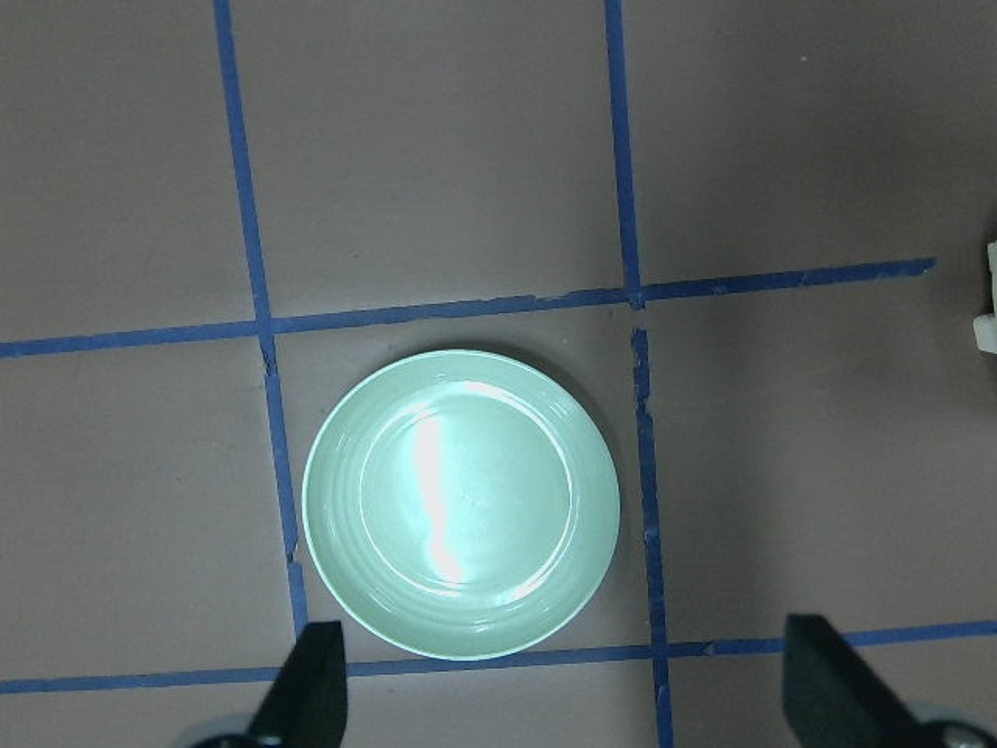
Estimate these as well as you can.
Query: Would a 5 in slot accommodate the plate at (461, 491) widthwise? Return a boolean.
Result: False
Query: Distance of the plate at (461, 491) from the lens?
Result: Roughly 47.8 cm.
